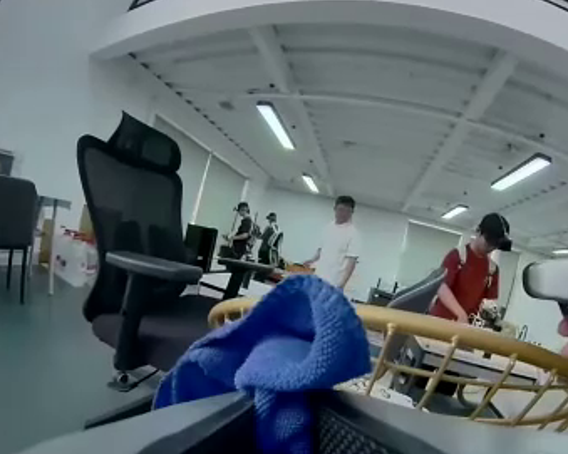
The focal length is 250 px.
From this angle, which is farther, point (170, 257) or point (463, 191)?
point (463, 191)

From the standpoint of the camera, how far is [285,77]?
2.505m

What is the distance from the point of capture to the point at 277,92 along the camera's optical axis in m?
2.948

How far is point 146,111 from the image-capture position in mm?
3148

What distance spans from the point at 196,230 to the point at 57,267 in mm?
2279

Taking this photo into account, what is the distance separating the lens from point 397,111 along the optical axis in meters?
2.762

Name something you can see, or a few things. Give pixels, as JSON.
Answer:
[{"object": "cloth", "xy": [285, 369]}]

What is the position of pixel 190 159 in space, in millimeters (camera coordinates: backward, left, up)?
(-4257, 1603, 1188)

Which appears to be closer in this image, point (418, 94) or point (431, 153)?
point (418, 94)

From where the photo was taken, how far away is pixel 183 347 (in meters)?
0.529

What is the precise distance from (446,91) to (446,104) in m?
0.218

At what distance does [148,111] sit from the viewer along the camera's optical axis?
3.170 metres

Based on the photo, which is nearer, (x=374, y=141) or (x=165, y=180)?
(x=165, y=180)

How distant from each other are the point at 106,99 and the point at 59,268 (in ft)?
6.545

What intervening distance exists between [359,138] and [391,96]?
1151mm

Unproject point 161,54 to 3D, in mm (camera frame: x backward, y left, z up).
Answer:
(-2593, 1392, 2063)

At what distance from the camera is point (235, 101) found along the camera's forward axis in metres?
3.461

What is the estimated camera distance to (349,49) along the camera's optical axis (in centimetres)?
207.4
